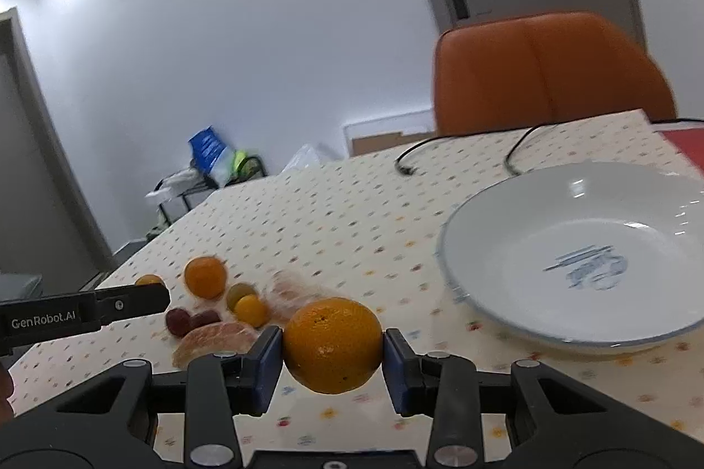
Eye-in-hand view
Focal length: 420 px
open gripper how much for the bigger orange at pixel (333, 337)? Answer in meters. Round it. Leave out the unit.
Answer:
0.03
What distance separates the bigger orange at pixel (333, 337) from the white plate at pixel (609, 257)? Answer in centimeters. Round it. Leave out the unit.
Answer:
22
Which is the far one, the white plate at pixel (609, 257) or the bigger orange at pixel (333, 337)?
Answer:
white plate
